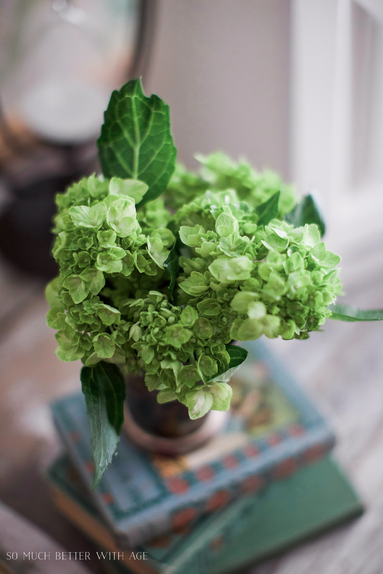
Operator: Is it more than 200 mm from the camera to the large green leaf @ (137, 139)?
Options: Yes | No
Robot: Yes
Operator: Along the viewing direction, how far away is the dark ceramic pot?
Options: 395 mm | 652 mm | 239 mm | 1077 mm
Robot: 395 mm
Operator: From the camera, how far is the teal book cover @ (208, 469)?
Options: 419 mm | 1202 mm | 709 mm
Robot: 419 mm
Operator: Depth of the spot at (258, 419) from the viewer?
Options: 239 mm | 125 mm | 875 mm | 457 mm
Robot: 457 mm
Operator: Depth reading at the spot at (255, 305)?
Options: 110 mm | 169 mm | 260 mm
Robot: 260 mm
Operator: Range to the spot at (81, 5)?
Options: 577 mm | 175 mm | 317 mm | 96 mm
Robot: 577 mm
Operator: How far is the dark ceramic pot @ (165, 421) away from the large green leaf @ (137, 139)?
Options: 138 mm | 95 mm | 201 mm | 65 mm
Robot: 201 mm
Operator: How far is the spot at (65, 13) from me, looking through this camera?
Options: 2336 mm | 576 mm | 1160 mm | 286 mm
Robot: 576 mm
